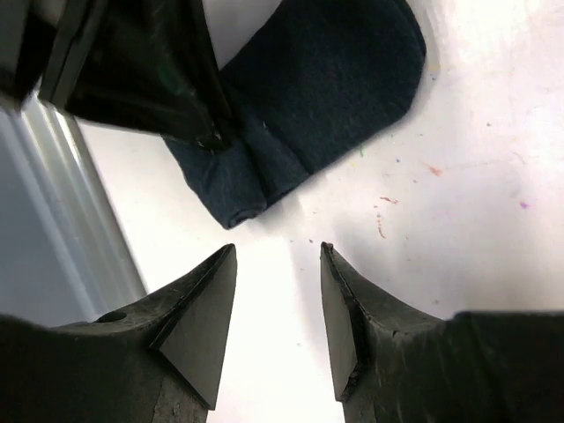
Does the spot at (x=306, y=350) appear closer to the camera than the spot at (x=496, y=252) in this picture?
No.
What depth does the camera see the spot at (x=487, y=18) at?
The camera sees the spot at (x=487, y=18) at a depth of 14.1 cm.
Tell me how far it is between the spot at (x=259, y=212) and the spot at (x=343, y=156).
distance from the spot at (x=259, y=212) to the spot at (x=343, y=156) is roughly 5.6 cm
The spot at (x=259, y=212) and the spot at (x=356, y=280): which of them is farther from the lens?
Depth comparison of the spot at (x=259, y=212) and the spot at (x=356, y=280): the farther is the spot at (x=259, y=212).
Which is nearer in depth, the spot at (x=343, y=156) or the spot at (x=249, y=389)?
Of the spot at (x=343, y=156) and the spot at (x=249, y=389), nearest the camera position is the spot at (x=343, y=156).
